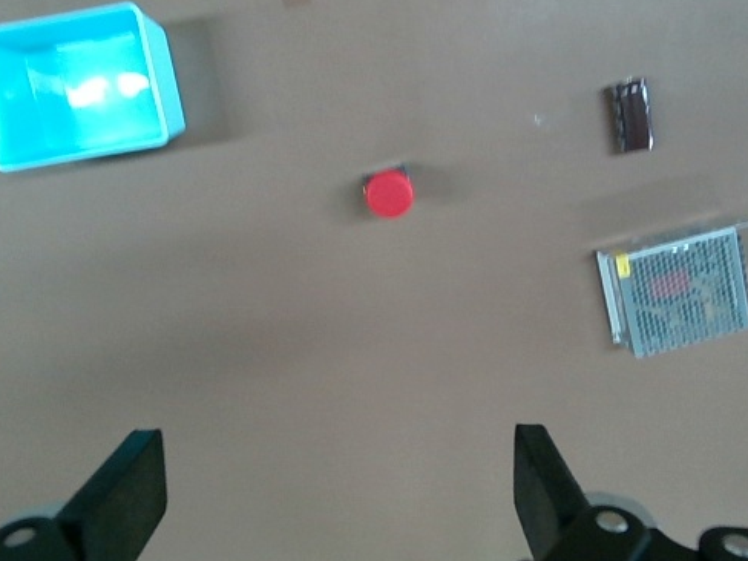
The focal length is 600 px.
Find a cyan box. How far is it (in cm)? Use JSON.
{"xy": [170, 100], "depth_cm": 50.4}
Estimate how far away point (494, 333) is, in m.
0.58
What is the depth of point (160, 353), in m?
0.58
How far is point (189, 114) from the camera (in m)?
0.54
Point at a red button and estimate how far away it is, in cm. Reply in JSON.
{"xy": [390, 193], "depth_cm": 47.9}
